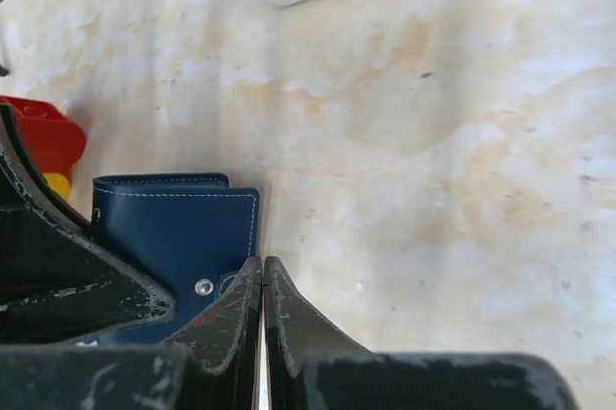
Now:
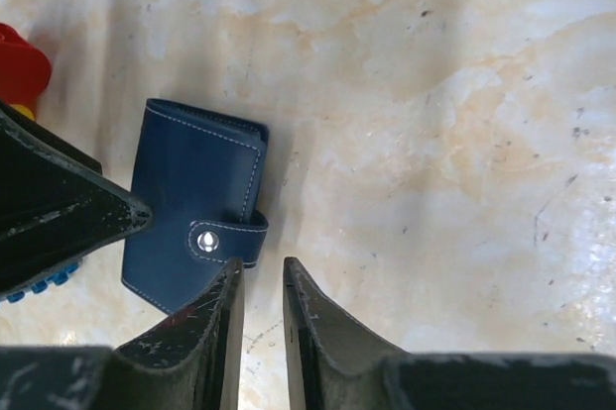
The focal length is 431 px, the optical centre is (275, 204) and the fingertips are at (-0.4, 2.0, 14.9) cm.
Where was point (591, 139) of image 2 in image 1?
[601, 186]
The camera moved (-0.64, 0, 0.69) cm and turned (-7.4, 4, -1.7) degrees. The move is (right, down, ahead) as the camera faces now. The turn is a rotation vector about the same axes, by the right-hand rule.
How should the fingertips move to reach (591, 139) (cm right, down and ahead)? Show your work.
Same point in image 1: (601, 186)
Lens distortion: small
Without the rotation = (601, 186) rotated by (7.4, -4, 1.7) degrees = (561, 141)
Parallax in x = 561 - 591 = -30 px
Pixels from centre = 561 - 275 = 286 px
Depth = (focal length * move right - pixels from centre * move ahead) / parallax = (431 * (-0.64) - 286 * 0.69) / (-30) = (-275.84 - 197.34) / (-30) = -473.18 / (-30) = 15.8 cm
Right of the camera: about 11.8 cm
Down from the camera: about -2.5 cm
Offset = (right, down, depth) - fingertips = (11.8, -2.5, 15.8) - (-0.4, 2.0, 14.9) = (12.2, -4.5, 0.9) cm
Between the fingers? no
